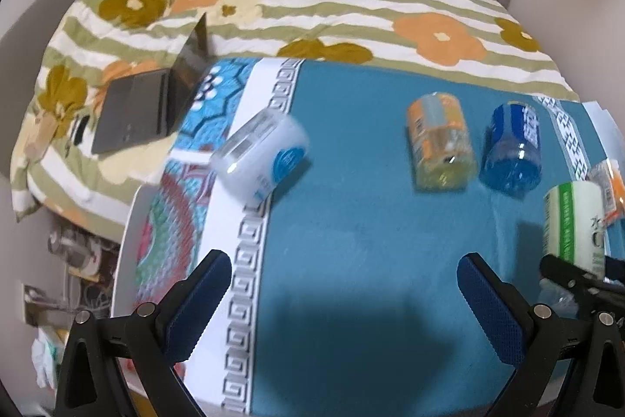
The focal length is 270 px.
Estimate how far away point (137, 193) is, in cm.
19.4
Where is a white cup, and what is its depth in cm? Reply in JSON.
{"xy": [261, 158], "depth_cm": 20.2}
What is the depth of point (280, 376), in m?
0.17
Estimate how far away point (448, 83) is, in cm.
33.8
